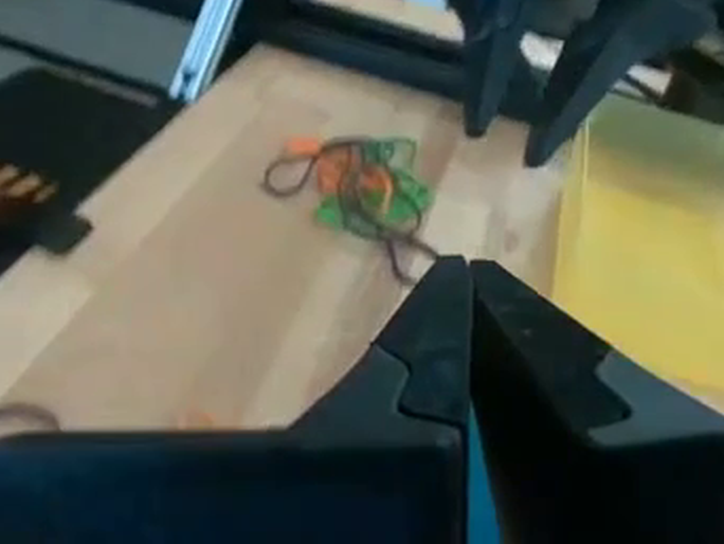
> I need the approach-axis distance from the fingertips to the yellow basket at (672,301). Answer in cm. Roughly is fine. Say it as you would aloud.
Nineteen centimetres.
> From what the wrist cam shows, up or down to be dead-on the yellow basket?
Down.
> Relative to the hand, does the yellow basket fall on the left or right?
Right.
